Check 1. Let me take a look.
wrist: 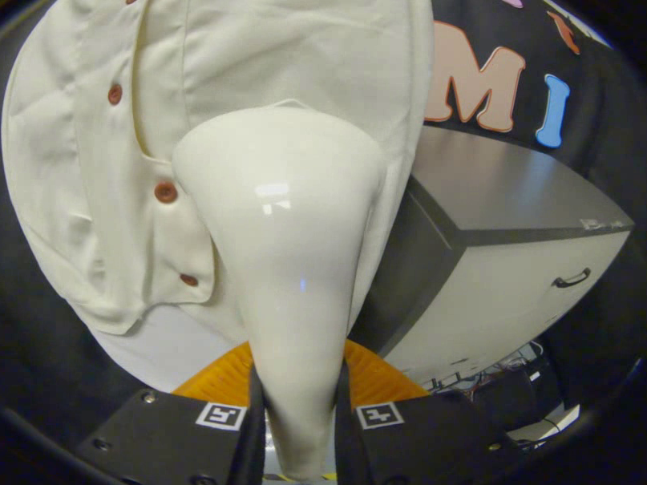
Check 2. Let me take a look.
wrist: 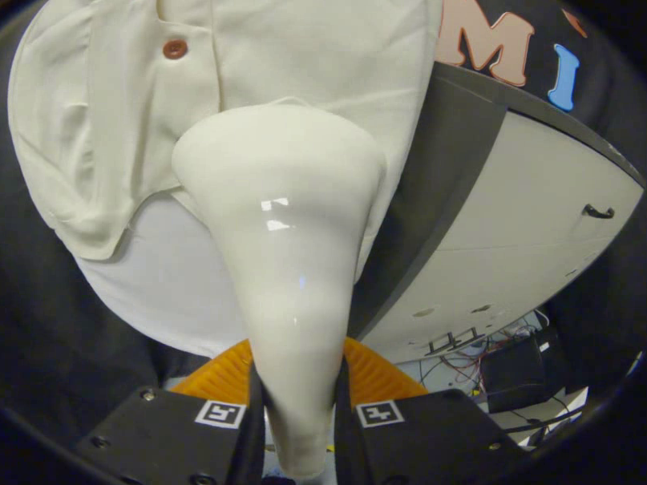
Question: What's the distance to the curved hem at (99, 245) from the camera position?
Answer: The camera is 7 inches from the curved hem at (99, 245).

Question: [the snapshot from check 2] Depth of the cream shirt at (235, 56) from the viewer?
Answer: Depth: 4 inches.

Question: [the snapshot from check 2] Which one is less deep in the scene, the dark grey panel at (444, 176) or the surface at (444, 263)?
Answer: The dark grey panel at (444, 176) is closer to the camera.

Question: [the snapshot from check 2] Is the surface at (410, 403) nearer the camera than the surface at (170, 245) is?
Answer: yes

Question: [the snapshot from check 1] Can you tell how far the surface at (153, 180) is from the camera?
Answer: About 5 inches from the camera.

